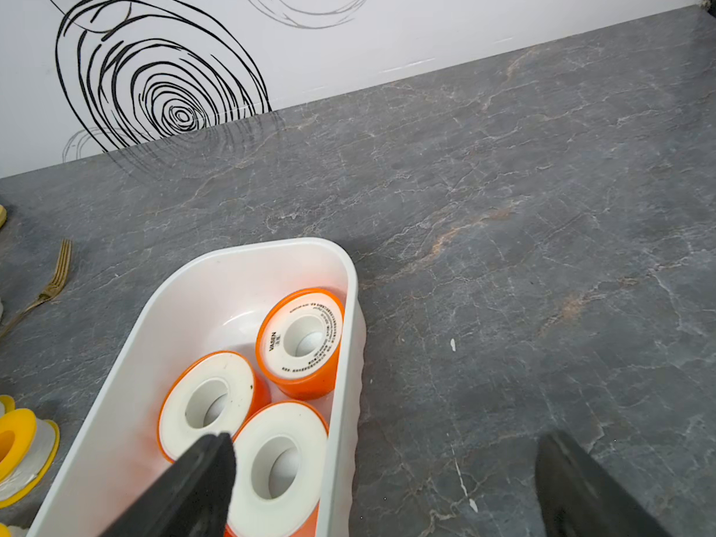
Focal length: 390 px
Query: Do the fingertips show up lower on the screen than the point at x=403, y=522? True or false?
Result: False.
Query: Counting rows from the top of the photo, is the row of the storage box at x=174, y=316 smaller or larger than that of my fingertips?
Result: The row number is smaller for the storage box at x=174, y=316.
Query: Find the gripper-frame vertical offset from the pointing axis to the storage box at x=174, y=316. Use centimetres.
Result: Move the gripper 10.2 centimetres down.
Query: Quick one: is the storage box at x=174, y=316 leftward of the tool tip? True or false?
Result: true
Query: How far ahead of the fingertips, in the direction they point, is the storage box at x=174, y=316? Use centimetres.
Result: 17.6 centimetres from the fingertips.
